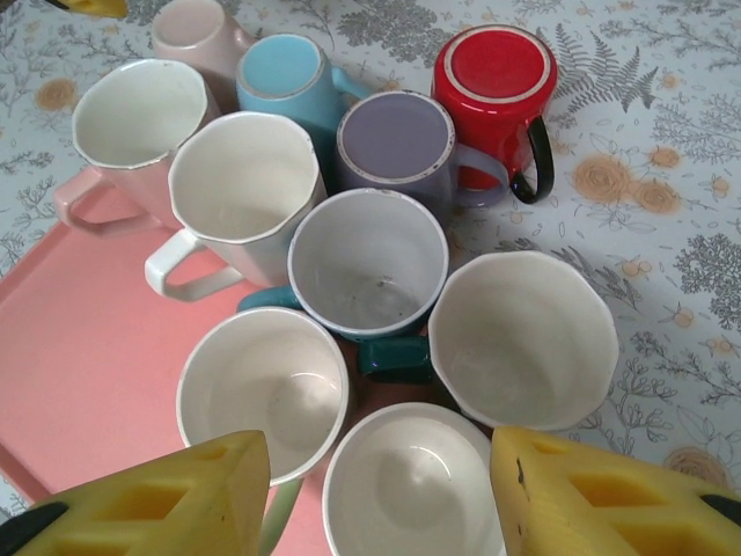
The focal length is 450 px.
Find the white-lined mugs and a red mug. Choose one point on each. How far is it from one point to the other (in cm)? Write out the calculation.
White-lined mugs: at (368, 262), depth ≈ 29.9 cm
Red mug: at (494, 81), depth ≈ 29.4 cm
Offset in the image plane ≈ 14.4 cm
Depth offset = 29.9 - 29.4 = 0.5 cm
Distance = √(offset in the image plane² + depth offset²) = √(14.4² + 0.5²) = 14.4 cm
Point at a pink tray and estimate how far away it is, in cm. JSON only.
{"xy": [70, 394], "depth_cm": 31.9}
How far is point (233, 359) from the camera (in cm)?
23.9
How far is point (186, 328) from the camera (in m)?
0.332
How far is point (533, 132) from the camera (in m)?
0.296
